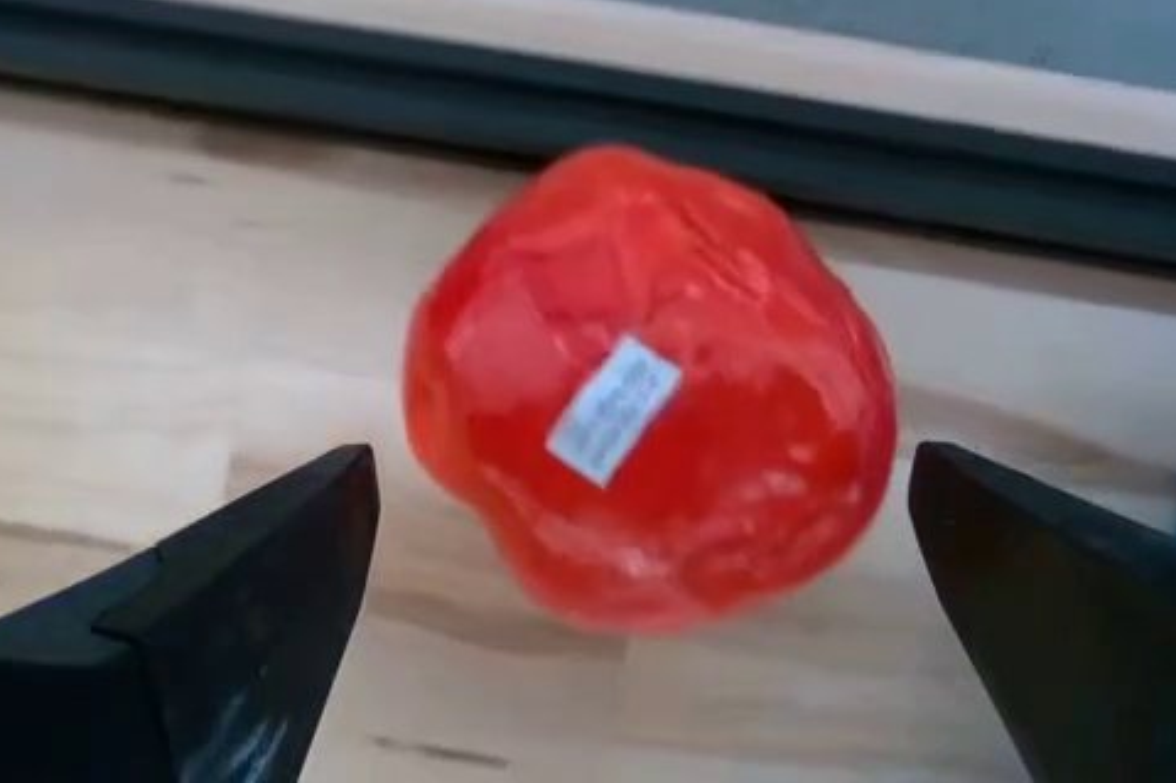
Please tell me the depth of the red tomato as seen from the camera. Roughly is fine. 0.11 m
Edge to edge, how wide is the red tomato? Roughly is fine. 0.06 m
